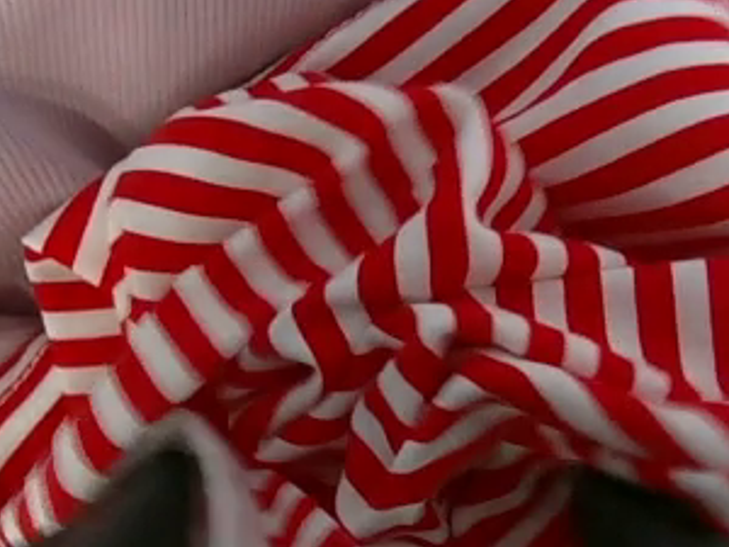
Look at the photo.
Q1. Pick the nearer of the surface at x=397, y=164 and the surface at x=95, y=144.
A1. surface at x=397, y=164

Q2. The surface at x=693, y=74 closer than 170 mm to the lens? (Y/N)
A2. Y

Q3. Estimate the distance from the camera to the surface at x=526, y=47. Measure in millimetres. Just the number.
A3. 143

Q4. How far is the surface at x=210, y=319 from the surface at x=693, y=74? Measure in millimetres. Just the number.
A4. 74

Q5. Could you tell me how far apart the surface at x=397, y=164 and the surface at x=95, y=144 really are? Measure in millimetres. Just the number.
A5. 51

